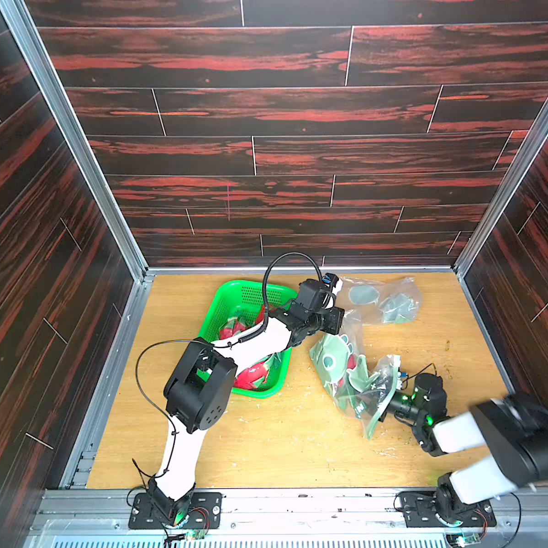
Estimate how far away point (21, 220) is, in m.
0.708
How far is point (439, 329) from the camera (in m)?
1.072
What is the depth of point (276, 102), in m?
0.799
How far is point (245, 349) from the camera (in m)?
0.585
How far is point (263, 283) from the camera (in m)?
0.826
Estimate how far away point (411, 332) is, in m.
1.066
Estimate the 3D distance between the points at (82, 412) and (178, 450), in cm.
51.4
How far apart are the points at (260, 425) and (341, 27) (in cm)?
92.9
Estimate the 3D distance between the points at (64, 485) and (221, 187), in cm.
88.9
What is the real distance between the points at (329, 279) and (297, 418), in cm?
37.9
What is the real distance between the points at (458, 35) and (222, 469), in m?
1.114
